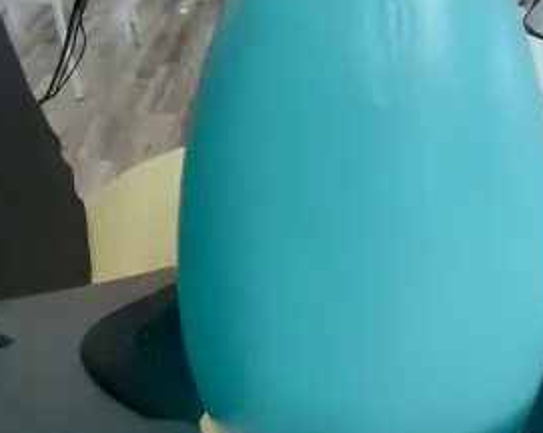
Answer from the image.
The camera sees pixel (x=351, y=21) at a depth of 7.6 centimetres.
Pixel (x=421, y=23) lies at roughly 7.5 centimetres from the camera.
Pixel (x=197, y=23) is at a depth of 208.4 centimetres.
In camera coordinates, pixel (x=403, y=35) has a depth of 7.2 centimetres.
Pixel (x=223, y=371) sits 11.0 centimetres from the camera.
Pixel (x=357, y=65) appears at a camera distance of 7.9 centimetres.
